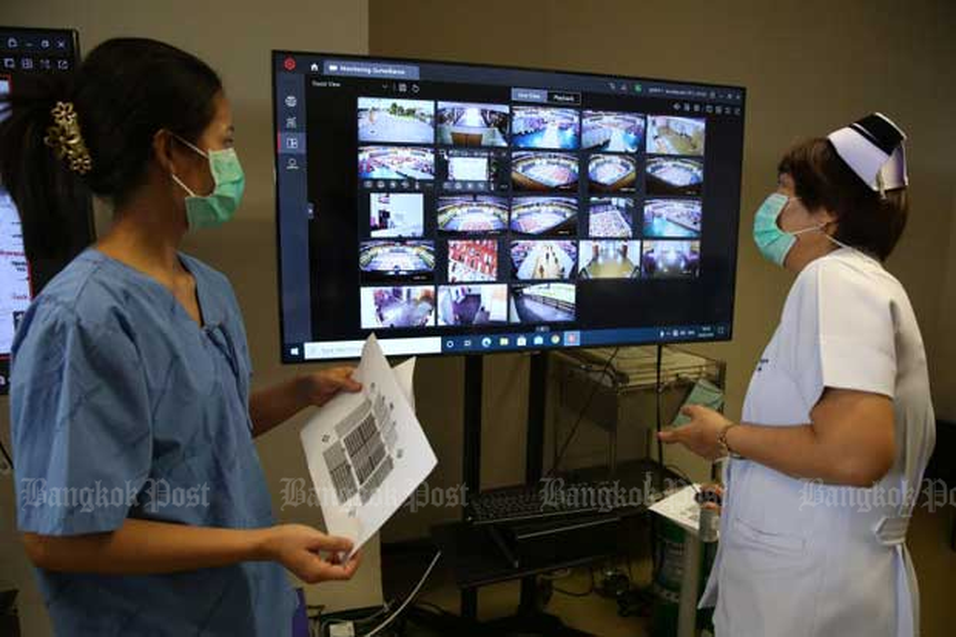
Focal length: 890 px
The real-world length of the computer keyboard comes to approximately 1.4 ft.
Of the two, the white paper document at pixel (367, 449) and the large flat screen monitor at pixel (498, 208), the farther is the large flat screen monitor.
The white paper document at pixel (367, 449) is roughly 0.7 ft across.
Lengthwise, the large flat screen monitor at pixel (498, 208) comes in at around 3.4 ft.
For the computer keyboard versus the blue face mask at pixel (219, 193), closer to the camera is the blue face mask.
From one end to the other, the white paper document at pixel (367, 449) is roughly 1.1 ft.
